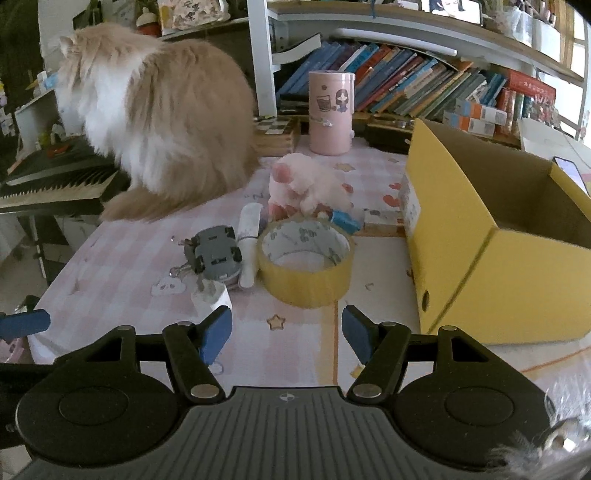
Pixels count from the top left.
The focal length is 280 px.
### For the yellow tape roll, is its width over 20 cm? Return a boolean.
false

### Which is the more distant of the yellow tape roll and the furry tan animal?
furry tan animal

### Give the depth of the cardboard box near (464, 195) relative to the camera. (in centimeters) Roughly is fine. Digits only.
15

